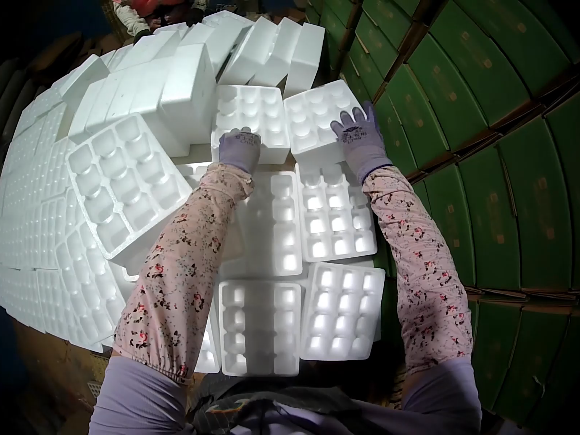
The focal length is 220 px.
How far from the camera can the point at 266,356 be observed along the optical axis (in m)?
0.441

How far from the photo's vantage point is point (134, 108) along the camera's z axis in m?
0.338

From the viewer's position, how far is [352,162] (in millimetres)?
366

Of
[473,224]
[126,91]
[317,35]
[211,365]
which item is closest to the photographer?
[473,224]

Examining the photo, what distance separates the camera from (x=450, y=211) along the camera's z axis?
0.287 metres

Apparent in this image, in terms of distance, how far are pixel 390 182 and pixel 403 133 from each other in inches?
5.75

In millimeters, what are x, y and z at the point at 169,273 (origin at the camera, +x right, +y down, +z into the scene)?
(-123, 58, 199)

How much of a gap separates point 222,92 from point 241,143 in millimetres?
279

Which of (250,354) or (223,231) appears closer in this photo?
(223,231)

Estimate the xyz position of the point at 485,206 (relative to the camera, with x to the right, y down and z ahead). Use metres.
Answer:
(0.271, -0.014, 0.218)

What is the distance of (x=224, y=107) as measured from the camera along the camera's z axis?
20.47 inches

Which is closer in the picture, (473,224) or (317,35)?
(473,224)

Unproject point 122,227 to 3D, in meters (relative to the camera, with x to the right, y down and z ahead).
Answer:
(-0.291, 0.018, 0.307)

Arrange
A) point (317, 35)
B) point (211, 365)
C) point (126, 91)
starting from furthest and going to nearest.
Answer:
point (317, 35) > point (211, 365) > point (126, 91)

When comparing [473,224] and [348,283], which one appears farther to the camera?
[348,283]

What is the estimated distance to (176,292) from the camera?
0.192 m

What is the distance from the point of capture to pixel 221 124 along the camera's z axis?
509 mm

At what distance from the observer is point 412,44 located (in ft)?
0.831

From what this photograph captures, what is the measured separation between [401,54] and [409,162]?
214mm

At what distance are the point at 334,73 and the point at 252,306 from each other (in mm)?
710

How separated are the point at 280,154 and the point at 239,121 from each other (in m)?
0.139

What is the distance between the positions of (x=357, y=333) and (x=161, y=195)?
532mm

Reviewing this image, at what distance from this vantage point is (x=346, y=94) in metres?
0.494
